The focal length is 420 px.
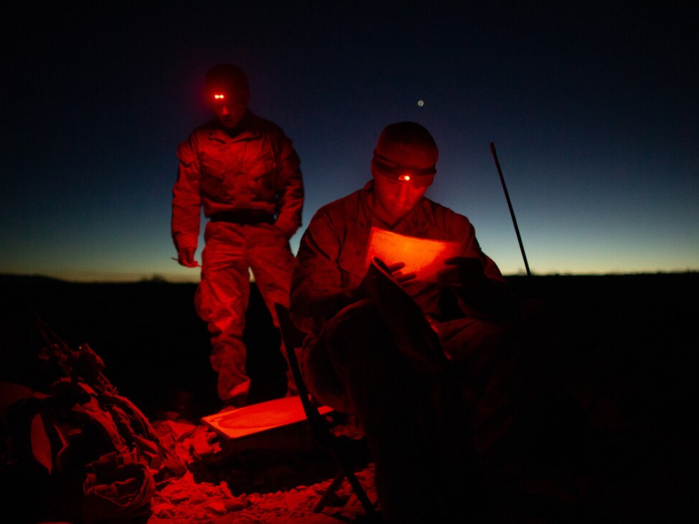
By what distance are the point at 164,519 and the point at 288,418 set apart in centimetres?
105

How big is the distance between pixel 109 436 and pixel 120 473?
215 millimetres

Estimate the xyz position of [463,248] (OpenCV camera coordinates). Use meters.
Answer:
(0.72, -0.09, 2.64)

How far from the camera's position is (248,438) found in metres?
3.02

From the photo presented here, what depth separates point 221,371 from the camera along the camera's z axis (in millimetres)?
4178

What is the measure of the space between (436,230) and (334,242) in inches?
26.2

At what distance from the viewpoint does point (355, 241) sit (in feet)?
8.52

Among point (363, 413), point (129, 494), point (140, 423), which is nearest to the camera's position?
point (363, 413)

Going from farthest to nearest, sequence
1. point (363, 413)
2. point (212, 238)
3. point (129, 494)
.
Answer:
point (212, 238) > point (129, 494) > point (363, 413)

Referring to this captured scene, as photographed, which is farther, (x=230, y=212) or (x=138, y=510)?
(x=230, y=212)

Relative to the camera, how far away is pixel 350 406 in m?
2.08

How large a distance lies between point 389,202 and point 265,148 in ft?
7.54

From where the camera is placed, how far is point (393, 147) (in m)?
2.38

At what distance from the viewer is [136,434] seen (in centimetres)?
284

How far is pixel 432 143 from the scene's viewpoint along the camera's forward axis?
242cm

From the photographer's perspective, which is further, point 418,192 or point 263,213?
point 263,213

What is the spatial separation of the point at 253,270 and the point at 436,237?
7.72 feet

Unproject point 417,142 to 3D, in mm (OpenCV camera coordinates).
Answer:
(383, -672, 2369)

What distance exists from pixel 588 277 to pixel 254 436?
104 feet

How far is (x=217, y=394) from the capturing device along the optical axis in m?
5.21

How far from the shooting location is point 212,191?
4367mm

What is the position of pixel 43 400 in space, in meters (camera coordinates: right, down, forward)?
(-1.70, 0.77, 2.32)

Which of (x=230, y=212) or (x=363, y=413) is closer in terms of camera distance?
(x=363, y=413)
